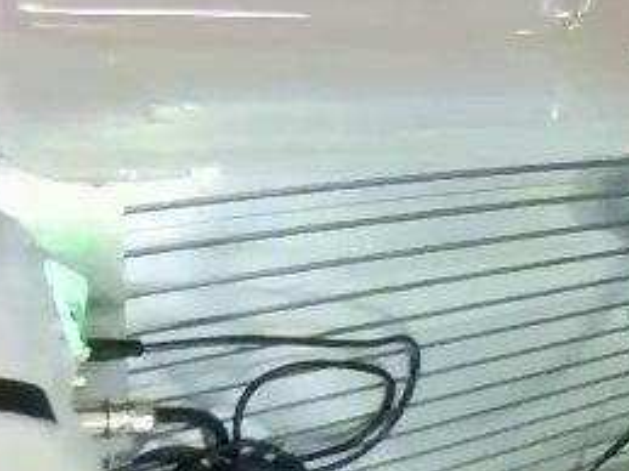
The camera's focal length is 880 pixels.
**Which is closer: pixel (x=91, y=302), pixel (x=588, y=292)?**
Pixel (x=91, y=302)

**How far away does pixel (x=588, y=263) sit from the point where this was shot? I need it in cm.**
76 cm

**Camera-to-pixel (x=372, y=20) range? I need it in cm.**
40 cm

